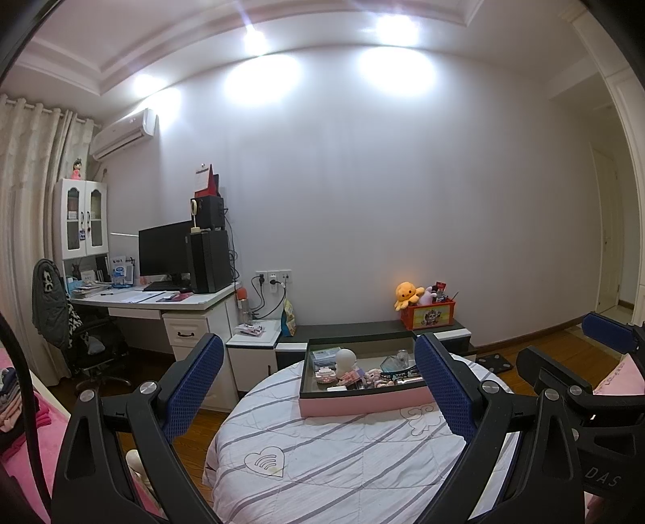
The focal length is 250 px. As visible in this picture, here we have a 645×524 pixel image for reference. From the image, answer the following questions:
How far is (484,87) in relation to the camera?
1354mm

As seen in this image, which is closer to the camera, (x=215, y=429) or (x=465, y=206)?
(x=215, y=429)

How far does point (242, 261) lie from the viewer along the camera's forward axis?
164.4 cm

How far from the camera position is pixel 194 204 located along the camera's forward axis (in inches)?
51.42

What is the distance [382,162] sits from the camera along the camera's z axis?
4.957 feet

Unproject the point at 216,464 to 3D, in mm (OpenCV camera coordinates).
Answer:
(-160, 317, 275)

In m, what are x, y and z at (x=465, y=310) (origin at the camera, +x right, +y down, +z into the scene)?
(1.096, 0.328, 1.583)

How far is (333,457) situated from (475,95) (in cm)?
239.5

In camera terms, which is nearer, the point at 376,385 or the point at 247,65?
the point at 376,385

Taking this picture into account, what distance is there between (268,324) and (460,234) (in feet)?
4.76

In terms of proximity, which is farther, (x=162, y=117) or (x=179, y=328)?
(x=162, y=117)

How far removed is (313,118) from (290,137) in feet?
0.71

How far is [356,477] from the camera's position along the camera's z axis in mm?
241

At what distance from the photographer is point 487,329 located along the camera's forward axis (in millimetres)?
1590

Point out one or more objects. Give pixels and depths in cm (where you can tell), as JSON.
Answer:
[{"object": "white figurine", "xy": [346, 360], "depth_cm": 49.2}, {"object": "red toy crate", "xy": [431, 315], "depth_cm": 138.4}, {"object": "low dark cabinet", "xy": [355, 329], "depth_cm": 153.8}, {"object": "chair", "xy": [61, 319]}, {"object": "pink-sided shallow box", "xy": [363, 401], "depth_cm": 38.2}, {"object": "striped white quilt", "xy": [343, 456], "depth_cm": 28.6}]

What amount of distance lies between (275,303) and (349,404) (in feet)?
4.30

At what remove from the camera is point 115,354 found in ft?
4.13

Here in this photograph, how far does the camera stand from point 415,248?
1559 millimetres
